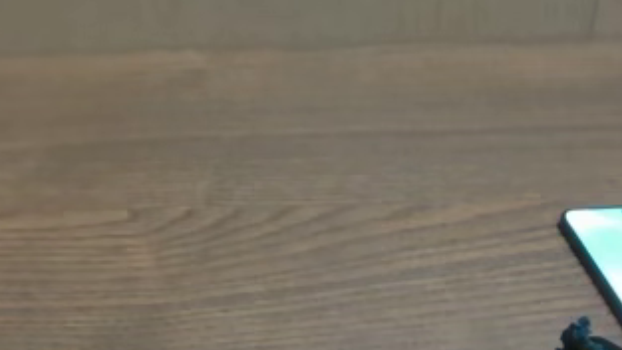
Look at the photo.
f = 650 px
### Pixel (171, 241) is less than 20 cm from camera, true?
No.

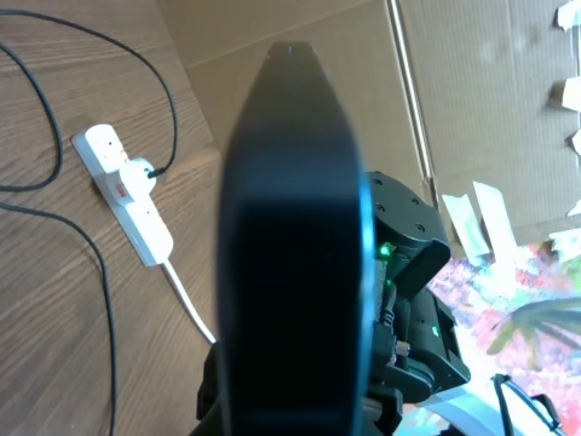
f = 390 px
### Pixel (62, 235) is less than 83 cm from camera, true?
Yes.

